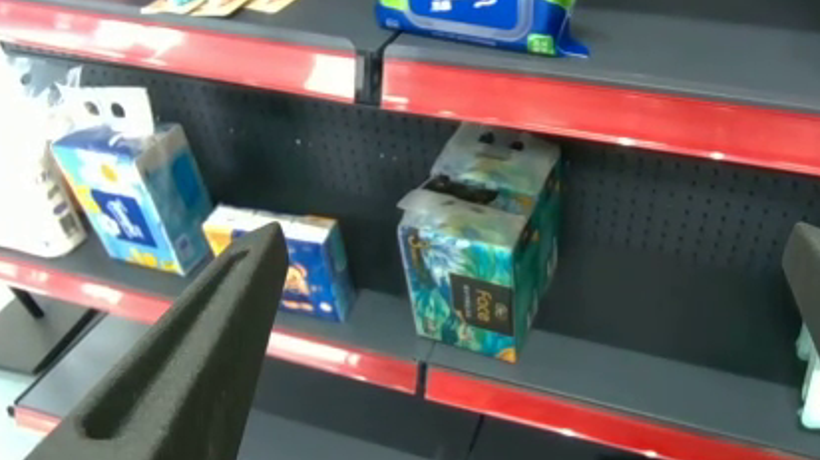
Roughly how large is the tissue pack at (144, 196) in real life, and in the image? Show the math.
True size ≈ 18.6 cm
Edge pixels: (112, 130), (183, 273)
Size in pixels = √((183 - 112)² + (273 - 130)²) = 160 px
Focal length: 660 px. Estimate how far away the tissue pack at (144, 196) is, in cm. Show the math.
Distance from the camera = focal length · true size / size in pixels = 660 · 18.6 / 160 = 76.7 cm
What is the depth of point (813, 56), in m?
0.501
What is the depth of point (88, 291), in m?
0.833
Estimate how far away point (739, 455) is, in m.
0.688
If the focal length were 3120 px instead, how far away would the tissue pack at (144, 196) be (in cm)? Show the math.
Distance from the camera = focal length · true size / size in pixels = 3120 · 18.6 / 160 = 362.7 cm
